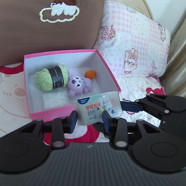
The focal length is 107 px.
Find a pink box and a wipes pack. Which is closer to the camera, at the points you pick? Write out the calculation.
Pink box: pixel (54, 114), depth ≈ 26.7 cm
Wipes pack: pixel (97, 109), depth ≈ 15.6 cm
Compare the depths: 15.6 < 26.7
Closer to the camera: wipes pack
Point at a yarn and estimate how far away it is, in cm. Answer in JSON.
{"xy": [52, 78], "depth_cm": 32.9}
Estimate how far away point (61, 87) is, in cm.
38.6
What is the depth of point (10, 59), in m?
0.343
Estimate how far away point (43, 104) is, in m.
0.336
